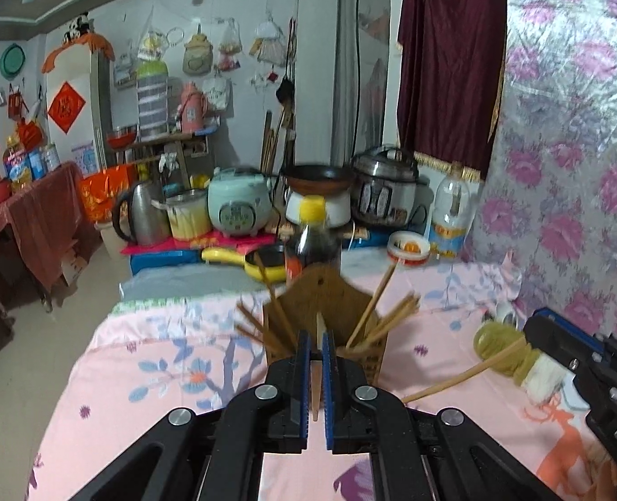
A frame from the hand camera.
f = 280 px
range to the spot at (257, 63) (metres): 1.853
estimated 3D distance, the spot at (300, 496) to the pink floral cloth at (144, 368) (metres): 0.338
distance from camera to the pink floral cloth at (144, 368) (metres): 0.395
